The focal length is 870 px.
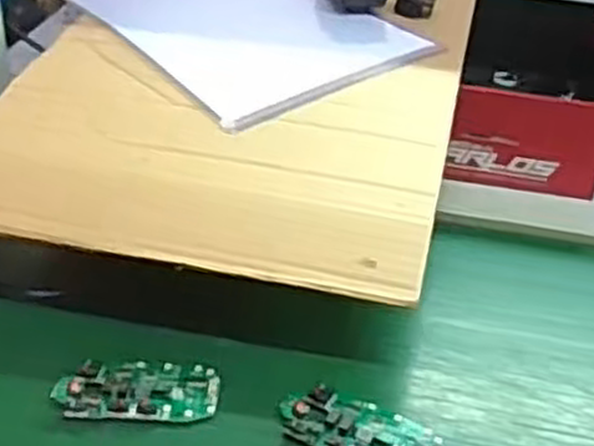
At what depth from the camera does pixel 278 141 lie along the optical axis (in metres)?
0.637

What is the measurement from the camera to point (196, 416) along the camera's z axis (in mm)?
535

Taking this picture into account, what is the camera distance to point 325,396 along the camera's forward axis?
53.9cm

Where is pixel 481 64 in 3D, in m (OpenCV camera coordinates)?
(0.201, -0.173, 0.938)

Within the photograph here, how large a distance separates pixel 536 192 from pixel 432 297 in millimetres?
169

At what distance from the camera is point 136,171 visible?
61.8cm

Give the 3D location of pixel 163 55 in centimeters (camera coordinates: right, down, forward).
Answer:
(-12.3, -15.4, 79.7)

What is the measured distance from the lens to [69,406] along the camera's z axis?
53.1cm

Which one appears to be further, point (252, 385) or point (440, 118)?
point (440, 118)

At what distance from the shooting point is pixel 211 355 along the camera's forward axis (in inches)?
23.00

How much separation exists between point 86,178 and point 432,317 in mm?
262

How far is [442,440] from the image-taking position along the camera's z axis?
1.728ft

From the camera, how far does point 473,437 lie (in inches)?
20.88

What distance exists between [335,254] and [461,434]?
0.448 ft

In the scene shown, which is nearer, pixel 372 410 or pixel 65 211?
pixel 372 410

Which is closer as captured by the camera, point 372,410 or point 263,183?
point 372,410

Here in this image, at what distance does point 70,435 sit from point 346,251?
0.673 ft

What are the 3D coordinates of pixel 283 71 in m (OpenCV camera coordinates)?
(-0.012, -0.137, 0.784)

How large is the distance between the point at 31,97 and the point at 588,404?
45.1 cm

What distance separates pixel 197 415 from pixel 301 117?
0.775 ft

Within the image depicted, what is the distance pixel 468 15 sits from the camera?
0.831m
